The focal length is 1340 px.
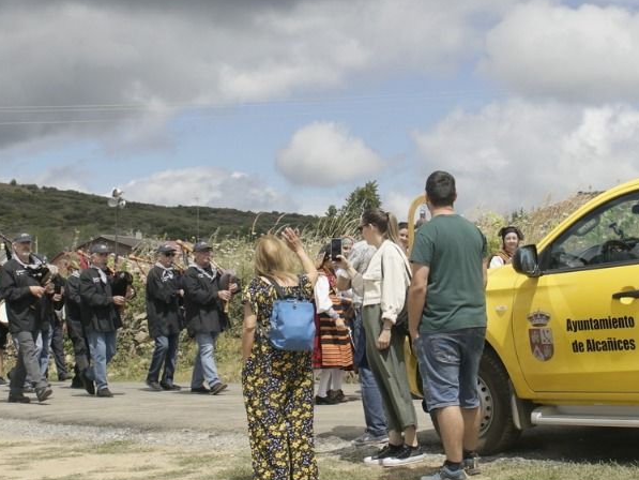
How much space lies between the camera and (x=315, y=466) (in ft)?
29.1

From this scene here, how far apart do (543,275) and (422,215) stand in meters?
1.20

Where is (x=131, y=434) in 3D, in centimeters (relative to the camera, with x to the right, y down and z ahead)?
(-178, 183, 1303)

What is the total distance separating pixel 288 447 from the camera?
28.6 ft

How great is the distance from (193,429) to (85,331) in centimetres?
526

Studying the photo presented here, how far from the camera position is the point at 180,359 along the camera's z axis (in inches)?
899

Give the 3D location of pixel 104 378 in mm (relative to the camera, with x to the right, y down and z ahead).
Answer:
(-2808, 1802, 17973)

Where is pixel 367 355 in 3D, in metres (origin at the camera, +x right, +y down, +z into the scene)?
(0.38, 0.89, 10.46)

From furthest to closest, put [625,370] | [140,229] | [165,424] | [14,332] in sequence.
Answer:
[140,229] > [14,332] > [165,424] > [625,370]

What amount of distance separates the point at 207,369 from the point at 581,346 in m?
9.26

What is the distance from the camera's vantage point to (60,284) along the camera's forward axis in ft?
60.9

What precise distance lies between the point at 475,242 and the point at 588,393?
1.35m

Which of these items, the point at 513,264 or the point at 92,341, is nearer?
the point at 513,264

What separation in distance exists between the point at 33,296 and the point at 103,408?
6.38ft

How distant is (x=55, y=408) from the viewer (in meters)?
16.2

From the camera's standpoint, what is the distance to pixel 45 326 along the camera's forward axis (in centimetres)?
1863

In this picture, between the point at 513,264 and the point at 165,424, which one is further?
the point at 165,424

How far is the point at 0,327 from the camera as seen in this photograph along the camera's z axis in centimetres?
1960

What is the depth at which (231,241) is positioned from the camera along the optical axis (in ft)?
87.9

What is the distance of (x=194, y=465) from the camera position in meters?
10.5

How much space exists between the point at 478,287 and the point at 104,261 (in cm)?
1066

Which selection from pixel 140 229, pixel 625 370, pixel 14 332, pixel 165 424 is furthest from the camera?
pixel 140 229

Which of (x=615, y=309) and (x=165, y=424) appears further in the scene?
(x=165, y=424)
